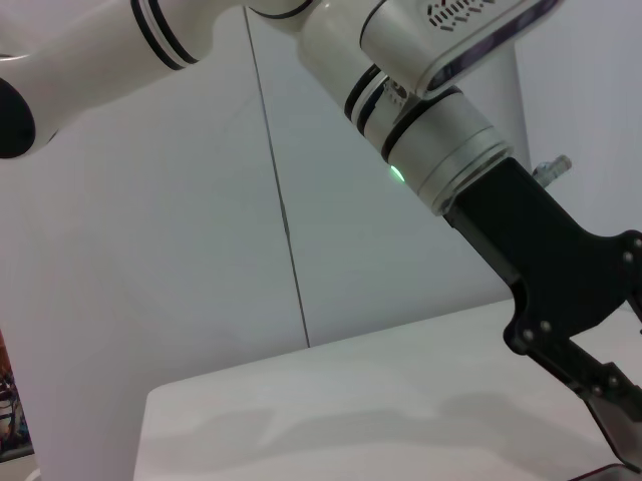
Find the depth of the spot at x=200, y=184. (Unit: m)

The depth is 0.814 meters.

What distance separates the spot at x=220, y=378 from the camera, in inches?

About 30.8 inches.

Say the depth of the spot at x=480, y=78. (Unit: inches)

It's about 34.3 inches away.

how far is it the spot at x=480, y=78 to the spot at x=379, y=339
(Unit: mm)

Roughly 398 millimeters.

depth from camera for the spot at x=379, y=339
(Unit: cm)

Roughly 84.0 centimeters.

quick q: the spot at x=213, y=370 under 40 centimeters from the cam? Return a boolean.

False

